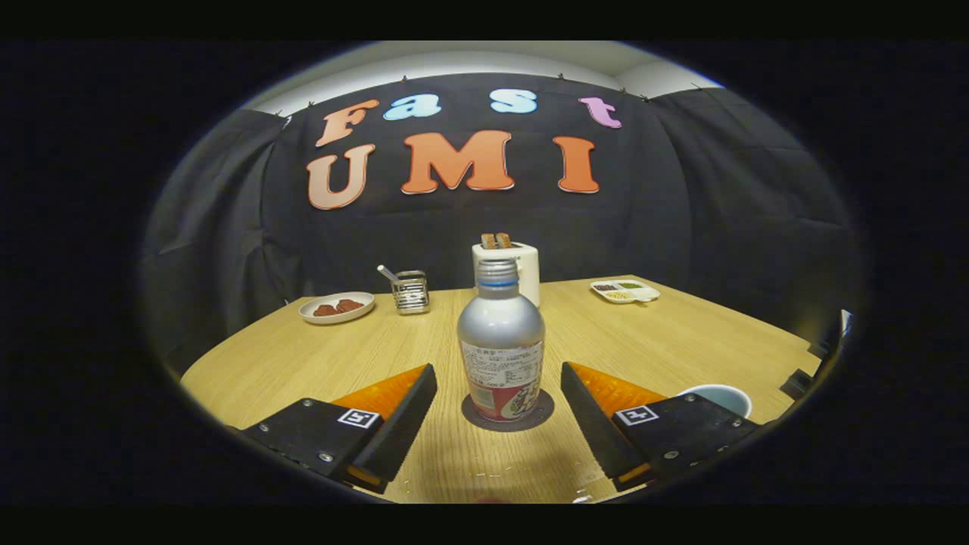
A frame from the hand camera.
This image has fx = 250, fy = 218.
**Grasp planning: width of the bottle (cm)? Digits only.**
6.2

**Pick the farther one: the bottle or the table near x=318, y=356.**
table

